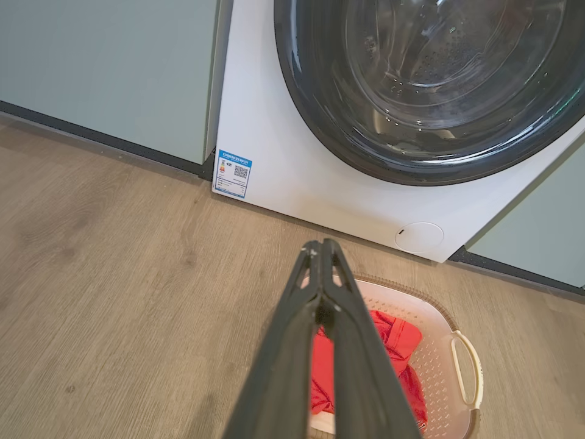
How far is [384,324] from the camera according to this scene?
1.695 feet

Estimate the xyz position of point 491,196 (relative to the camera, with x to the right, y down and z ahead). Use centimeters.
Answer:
(41.0, -4.8, 56.8)

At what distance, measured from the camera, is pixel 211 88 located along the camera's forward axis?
0.53 m

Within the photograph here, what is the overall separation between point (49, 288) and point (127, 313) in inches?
5.08

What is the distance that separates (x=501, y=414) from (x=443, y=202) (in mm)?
441

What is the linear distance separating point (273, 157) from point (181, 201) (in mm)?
248

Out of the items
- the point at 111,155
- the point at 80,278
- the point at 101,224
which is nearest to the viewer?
the point at 80,278

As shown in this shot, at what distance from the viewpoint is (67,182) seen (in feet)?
2.17

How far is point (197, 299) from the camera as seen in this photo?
55.6cm

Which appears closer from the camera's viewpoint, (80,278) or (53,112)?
(80,278)

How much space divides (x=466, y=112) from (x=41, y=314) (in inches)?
29.15

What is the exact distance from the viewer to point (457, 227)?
2.111 feet

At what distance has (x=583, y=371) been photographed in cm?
66.6

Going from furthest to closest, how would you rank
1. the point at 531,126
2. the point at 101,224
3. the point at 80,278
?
1. the point at 101,224
2. the point at 80,278
3. the point at 531,126

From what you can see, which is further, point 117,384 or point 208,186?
point 208,186

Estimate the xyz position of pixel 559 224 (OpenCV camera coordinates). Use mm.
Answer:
(616, 12, 611)

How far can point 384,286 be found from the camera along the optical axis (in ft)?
1.59

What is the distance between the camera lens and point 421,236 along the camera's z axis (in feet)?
2.24

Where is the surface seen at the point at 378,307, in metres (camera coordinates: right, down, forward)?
(0.155, 0.159, 0.527)

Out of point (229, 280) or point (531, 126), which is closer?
point (531, 126)

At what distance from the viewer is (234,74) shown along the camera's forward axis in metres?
0.49

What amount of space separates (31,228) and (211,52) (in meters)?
0.45

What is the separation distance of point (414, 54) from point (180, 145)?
1.555 ft
